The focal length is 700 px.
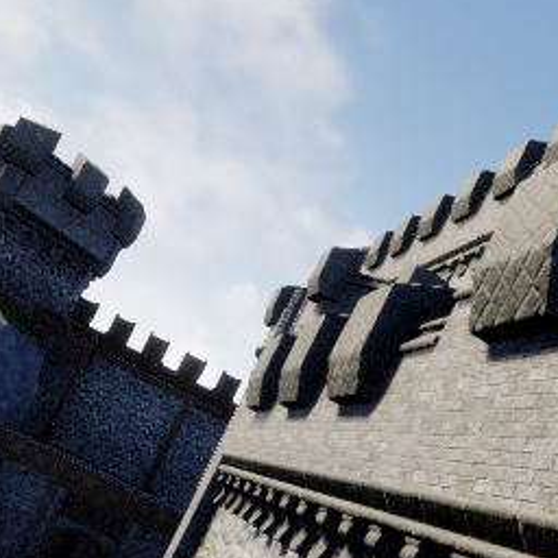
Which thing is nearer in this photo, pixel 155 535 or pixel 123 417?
pixel 155 535

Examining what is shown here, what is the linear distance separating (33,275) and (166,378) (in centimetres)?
823

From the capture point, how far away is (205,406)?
3328 cm

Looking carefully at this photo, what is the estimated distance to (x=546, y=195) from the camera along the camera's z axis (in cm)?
790

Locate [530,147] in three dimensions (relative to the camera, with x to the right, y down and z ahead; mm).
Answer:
(8753, -4309, 27960)

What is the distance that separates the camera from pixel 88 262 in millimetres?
31355

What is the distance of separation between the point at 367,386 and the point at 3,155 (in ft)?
76.2

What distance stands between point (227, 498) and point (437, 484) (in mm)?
11006

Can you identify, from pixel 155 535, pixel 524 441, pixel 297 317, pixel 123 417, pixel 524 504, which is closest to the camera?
pixel 524 504

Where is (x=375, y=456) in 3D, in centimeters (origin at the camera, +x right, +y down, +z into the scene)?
(129, 241, 932)

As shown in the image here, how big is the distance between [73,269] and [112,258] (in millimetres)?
1894

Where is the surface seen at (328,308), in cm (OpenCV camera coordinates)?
(173, 126, 2699)

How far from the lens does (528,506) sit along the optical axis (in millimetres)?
5899

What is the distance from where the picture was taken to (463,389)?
818cm

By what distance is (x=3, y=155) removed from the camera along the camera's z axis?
29.0 metres

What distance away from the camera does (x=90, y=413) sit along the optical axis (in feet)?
104

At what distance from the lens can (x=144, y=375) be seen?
107ft

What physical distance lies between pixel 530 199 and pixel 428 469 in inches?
121

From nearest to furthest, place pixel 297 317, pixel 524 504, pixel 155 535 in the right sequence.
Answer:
pixel 524 504, pixel 155 535, pixel 297 317

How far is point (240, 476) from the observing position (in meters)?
15.6

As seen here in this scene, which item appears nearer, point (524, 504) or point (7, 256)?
point (524, 504)

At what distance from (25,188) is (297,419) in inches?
790

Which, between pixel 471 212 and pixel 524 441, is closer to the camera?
pixel 524 441
